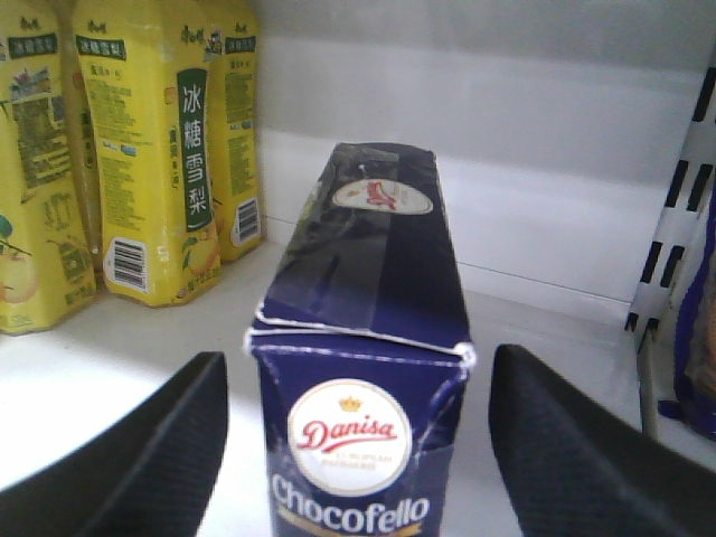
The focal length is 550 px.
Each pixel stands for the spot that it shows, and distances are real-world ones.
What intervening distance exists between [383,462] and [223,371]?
0.118ft

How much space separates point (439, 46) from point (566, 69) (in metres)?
0.076

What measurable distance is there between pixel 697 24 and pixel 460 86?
0.125m

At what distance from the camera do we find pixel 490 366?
30.5cm

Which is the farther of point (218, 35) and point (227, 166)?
point (227, 166)

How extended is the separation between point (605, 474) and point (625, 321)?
310 millimetres

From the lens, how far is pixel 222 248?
379 mm

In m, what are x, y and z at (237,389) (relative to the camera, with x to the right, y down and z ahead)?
(-0.059, 0.068, 0.271)

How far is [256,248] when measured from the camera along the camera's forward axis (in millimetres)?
420

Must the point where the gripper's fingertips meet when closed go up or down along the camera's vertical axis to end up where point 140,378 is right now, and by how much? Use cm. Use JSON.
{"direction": "down", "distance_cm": 3.3}

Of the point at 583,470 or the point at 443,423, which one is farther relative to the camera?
the point at 443,423

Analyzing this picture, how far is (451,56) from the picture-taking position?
1.109 feet

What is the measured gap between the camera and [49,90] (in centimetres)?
27.4

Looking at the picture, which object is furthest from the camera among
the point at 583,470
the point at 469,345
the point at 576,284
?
the point at 576,284

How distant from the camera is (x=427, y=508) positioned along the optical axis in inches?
4.39

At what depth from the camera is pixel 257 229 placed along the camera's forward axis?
41.5 centimetres

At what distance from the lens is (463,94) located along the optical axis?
1.126ft

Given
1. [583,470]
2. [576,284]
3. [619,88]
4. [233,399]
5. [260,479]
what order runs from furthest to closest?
[576,284] > [619,88] > [233,399] > [260,479] > [583,470]

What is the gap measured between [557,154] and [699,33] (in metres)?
0.091

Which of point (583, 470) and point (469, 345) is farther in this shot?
point (469, 345)

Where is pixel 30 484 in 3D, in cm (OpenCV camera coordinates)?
(-4.0, 2.9, 6.9)

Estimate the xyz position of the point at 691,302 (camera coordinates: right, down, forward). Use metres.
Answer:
(0.159, 0.024, 0.265)

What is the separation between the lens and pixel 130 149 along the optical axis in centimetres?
29.7

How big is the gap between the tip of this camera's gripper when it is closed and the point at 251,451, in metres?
0.135

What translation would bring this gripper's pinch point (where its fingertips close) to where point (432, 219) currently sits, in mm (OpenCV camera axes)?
(20, -39, 32)

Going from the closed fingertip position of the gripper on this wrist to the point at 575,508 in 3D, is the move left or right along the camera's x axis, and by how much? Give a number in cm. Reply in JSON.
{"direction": "right", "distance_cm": 3.1}

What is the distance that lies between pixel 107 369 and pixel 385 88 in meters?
0.234
